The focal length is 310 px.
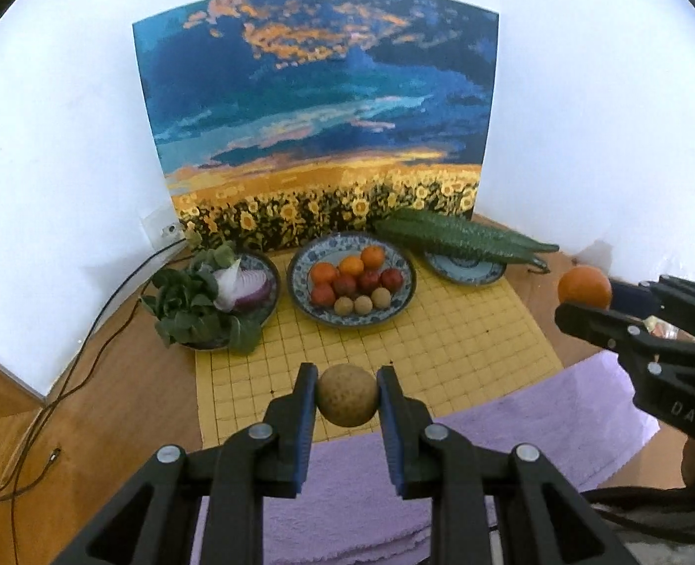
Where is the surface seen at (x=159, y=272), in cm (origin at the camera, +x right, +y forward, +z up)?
(-23.0, 32.1, 1.5)

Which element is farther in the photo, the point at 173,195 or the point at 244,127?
the point at 173,195

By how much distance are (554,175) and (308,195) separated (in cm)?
41.5

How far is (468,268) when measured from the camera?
443 mm

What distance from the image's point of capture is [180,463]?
60 mm

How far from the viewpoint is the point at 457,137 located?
1.342 feet

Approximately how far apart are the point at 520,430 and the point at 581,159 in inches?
16.76

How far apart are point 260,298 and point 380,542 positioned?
0.298 metres

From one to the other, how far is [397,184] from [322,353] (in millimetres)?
274

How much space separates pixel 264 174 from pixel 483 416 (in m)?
0.407

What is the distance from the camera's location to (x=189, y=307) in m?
0.302

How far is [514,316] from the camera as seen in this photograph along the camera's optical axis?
0.387 metres

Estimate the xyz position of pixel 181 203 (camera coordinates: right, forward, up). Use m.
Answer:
(-0.234, 0.374, 0.115)

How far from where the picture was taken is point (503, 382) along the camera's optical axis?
322 millimetres

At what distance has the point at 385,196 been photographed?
45.7 cm

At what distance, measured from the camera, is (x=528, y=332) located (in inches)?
14.55

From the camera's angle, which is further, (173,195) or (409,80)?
(173,195)

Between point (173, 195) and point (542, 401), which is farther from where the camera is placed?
point (173, 195)

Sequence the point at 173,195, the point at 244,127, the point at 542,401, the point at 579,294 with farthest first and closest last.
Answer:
1. the point at 173,195
2. the point at 244,127
3. the point at 542,401
4. the point at 579,294

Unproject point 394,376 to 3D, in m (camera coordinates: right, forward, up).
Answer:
(0.018, 0.110, -0.035)

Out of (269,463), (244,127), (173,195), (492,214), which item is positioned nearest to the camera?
(269,463)

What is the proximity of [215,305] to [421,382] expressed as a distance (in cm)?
26.4

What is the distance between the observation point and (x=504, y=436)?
26.9 cm
